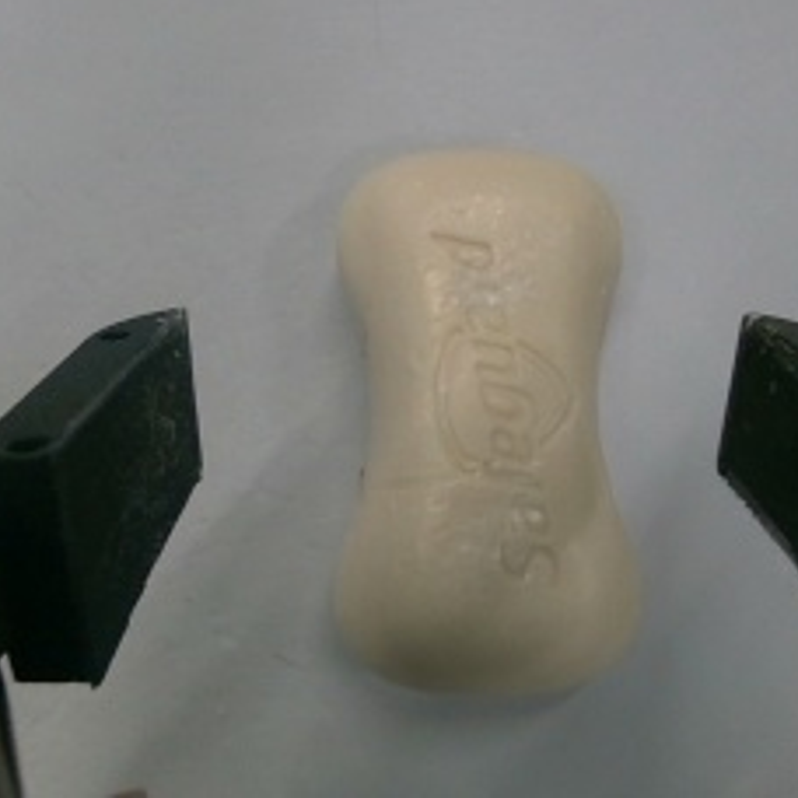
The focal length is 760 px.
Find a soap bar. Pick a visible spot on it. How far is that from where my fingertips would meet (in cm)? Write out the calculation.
Where the fingertips would meet: at (447, 345), depth ≈ 10.8 cm
Soap bar: at (488, 582), depth ≈ 11.7 cm
Ahead = object depth − fingertip depth = 11.7 − 10.8 = 0.9 cm
Right of the fingertips ≈ 0.7 cm
Down from the fingertips ≈ 3.6 cm
Straight-line distance = √(ahead² + right² + down²) = √(0.9² + 0.7² + 3.6²) = 3.8 cm
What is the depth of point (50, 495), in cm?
7.0
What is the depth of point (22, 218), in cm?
15.4
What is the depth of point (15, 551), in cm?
7.2
